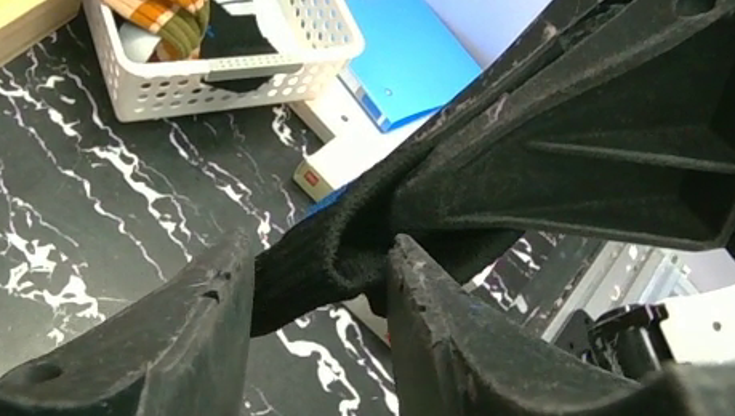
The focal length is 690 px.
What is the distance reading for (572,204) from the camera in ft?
0.56

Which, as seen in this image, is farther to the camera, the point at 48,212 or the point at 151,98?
the point at 151,98

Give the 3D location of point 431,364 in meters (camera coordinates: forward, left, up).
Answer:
(0.081, -0.007, -0.018)

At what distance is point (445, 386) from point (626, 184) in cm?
11.6

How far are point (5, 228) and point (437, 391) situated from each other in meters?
0.47

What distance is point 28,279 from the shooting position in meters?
0.46

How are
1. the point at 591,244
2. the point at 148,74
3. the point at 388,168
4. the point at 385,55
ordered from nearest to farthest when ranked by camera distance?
the point at 388,168, the point at 148,74, the point at 385,55, the point at 591,244

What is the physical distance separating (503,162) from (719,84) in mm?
50

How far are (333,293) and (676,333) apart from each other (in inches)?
17.00

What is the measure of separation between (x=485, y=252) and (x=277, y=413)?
1.206 feet

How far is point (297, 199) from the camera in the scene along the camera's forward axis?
608 millimetres

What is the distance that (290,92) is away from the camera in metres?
0.60

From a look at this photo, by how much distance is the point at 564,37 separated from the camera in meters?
0.15

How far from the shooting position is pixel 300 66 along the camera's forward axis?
1.825 feet

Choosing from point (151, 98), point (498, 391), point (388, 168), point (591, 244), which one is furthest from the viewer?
point (591, 244)

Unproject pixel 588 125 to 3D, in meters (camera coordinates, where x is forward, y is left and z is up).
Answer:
(0.157, -0.049, 0.019)

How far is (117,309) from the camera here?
18.92 inches

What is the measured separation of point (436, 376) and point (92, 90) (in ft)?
1.78

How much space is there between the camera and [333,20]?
616 millimetres

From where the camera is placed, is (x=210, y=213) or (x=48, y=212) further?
(x=210, y=213)

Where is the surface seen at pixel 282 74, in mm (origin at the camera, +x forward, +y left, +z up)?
(555, 69, 109)

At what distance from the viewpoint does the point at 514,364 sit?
0.08 m

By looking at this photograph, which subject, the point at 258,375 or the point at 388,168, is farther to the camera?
the point at 258,375
